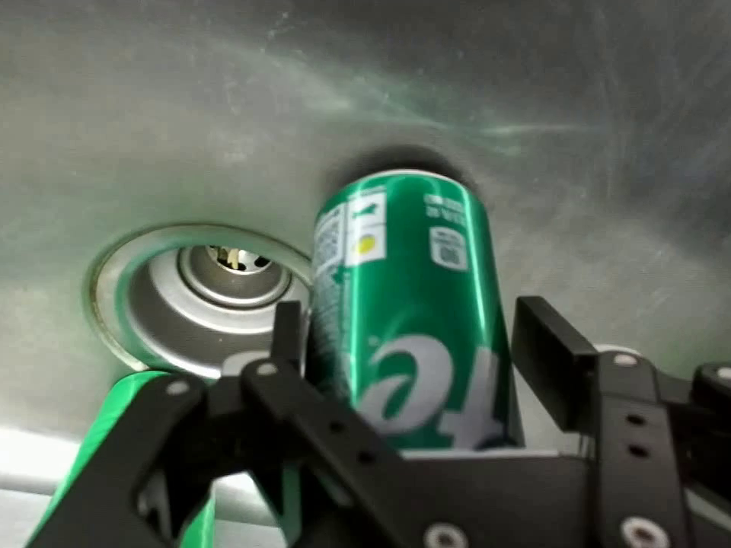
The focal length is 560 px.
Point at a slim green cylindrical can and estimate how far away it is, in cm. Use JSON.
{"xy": [412, 305], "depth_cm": 14.1}
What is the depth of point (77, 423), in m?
0.29
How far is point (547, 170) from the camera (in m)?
0.18
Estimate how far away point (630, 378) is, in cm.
11.1
